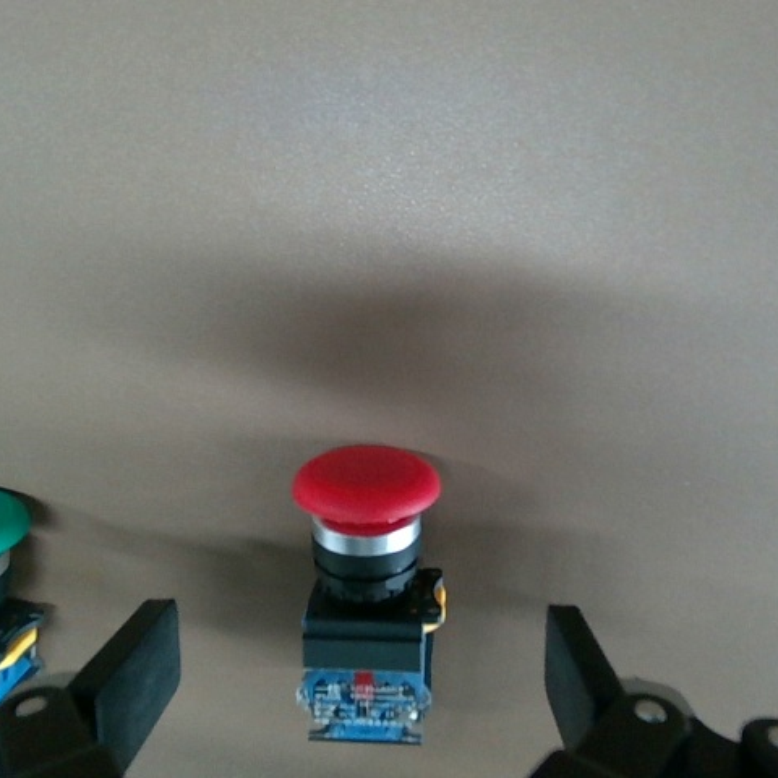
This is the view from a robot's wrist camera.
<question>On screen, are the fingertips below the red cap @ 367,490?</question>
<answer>Yep.</answer>
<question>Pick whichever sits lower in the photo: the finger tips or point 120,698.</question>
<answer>Point 120,698.</answer>
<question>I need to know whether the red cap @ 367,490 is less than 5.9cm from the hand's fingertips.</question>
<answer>Yep.</answer>
